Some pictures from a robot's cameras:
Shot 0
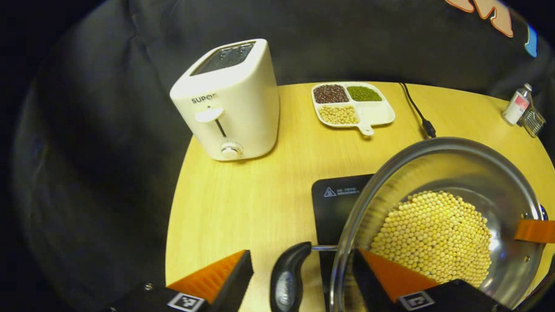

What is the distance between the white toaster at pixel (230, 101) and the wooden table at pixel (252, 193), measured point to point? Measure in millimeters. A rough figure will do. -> About 146 mm.
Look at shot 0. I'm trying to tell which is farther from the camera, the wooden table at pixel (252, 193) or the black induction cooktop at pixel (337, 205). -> The wooden table.
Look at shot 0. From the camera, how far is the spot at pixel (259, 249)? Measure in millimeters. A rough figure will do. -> About 218 mm.
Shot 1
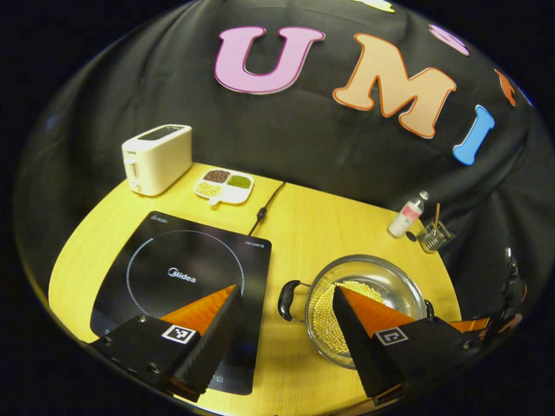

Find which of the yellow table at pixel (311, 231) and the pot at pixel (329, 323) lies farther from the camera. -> The yellow table.
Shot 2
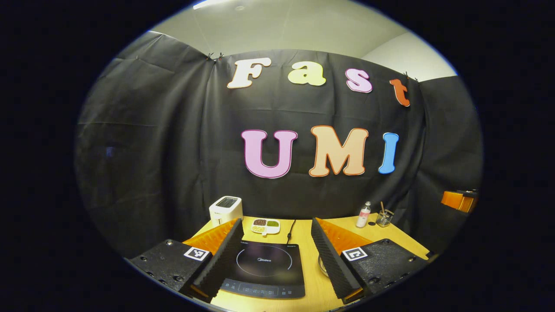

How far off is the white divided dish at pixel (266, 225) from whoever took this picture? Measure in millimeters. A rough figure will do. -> About 680 mm.
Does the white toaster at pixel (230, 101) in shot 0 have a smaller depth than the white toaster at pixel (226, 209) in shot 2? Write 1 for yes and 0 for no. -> 1
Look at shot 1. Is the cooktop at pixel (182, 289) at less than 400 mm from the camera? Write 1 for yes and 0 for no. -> 1
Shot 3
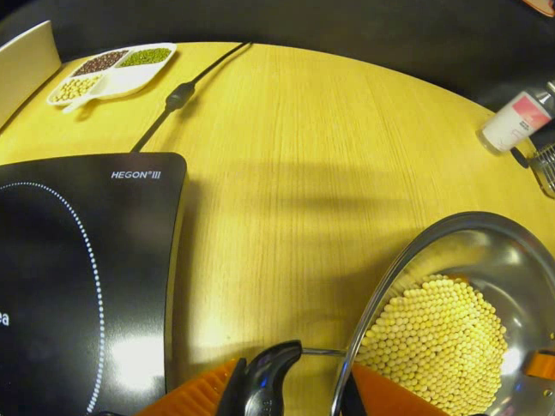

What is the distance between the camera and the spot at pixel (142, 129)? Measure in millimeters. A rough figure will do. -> About 234 mm.
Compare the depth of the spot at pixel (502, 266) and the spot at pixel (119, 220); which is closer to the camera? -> The spot at pixel (119, 220).
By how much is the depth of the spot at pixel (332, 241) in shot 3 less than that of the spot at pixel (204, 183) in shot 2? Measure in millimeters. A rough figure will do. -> 543 mm.
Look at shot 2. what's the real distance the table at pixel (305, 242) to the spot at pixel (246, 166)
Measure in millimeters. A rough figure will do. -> About 545 mm.
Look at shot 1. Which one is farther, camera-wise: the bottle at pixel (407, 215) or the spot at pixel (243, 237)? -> The bottle at pixel (407, 215).
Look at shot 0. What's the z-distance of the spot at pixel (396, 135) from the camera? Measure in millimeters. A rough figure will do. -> About 312 mm.
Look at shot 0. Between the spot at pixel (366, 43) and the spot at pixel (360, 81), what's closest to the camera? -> The spot at pixel (366, 43).
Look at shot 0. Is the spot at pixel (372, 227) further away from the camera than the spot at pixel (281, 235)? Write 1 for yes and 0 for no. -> 0
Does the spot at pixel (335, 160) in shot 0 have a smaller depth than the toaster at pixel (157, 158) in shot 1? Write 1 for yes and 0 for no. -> 1
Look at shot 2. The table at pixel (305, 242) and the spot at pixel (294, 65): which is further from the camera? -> The spot at pixel (294, 65).
